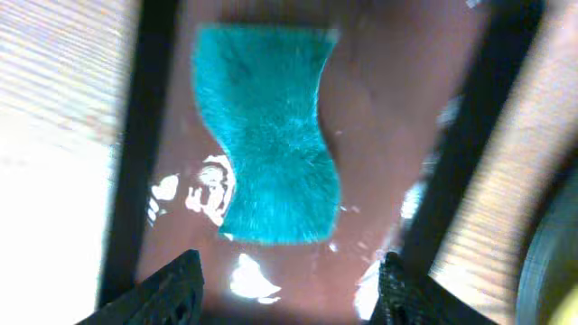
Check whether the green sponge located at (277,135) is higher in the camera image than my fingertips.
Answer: Yes.
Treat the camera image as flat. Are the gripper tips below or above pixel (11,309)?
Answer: Above.
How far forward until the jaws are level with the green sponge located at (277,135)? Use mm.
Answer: About 91 mm.
